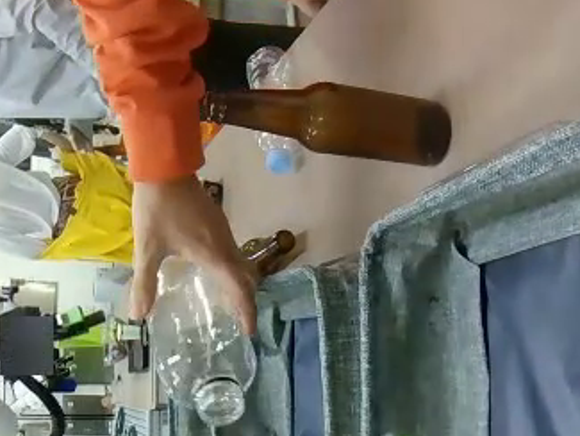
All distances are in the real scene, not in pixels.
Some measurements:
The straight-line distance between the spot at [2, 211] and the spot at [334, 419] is 89.3 in.
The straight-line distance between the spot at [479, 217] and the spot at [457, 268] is 1.9 in.
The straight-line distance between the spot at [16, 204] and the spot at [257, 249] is 76.2 in.
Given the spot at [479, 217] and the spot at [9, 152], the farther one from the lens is the spot at [9, 152].
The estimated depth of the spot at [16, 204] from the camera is 95.4 in.
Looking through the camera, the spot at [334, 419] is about 18.3 in away.
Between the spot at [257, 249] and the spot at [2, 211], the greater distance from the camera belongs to the spot at [2, 211].
